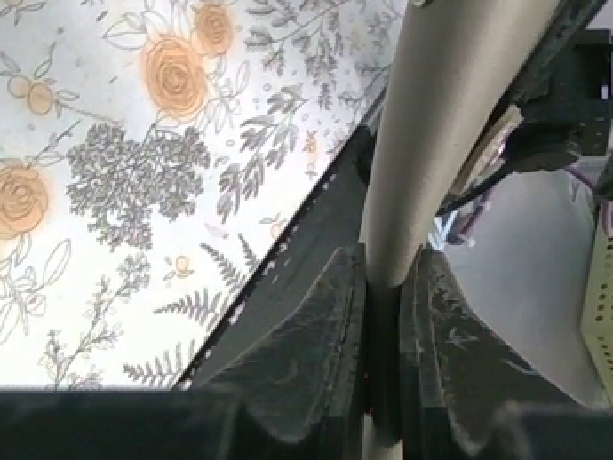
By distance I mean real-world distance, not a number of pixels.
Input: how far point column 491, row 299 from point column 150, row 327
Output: 0.376 m
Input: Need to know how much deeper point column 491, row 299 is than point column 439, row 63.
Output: 0.552 m
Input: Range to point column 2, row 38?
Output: 0.309 m
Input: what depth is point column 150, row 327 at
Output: 0.361 m
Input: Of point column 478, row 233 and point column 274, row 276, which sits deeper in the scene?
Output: point column 478, row 233
